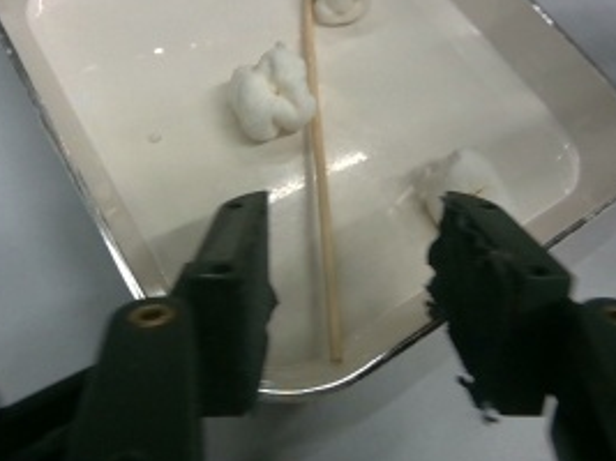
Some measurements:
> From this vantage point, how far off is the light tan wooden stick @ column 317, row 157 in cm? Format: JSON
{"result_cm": 13.6}
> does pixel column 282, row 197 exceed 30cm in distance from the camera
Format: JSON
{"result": false}
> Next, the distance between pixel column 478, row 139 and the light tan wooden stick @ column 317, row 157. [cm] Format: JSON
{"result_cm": 5.4}
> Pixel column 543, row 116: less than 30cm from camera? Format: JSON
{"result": true}
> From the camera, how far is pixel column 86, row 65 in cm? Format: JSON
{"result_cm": 13.3}
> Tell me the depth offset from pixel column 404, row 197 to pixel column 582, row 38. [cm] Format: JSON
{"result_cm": 5.2}
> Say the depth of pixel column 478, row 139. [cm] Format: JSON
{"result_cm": 15.3}
